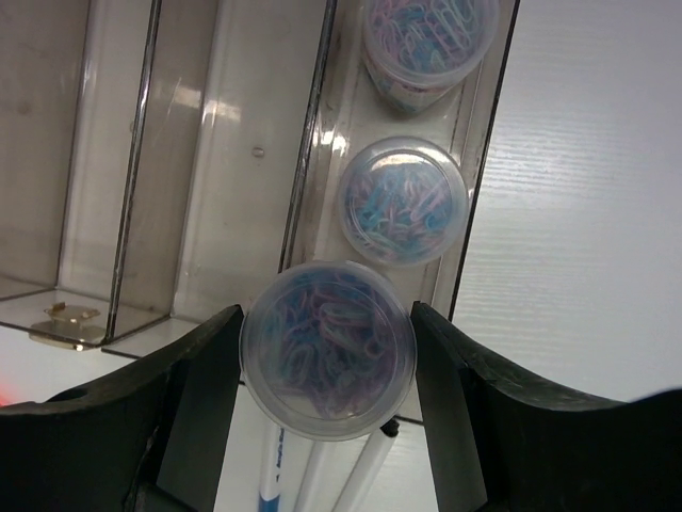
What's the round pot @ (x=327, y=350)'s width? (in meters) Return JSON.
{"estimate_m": 0.057}
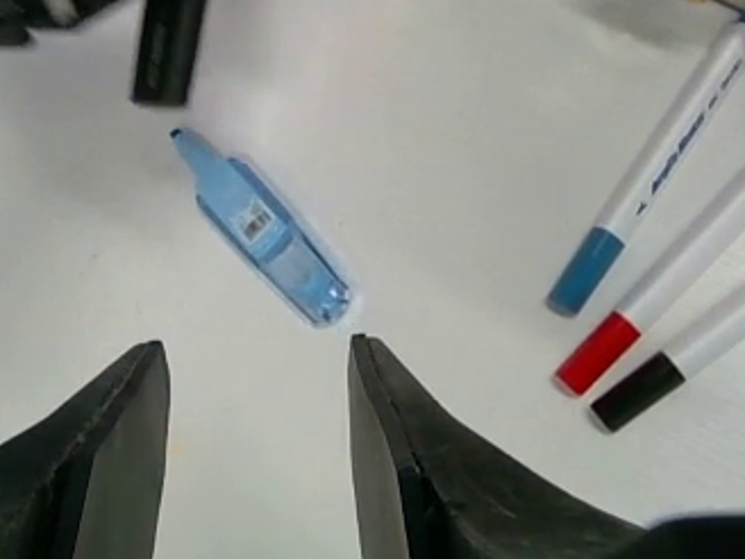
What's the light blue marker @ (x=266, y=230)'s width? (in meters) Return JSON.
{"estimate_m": 0.026}
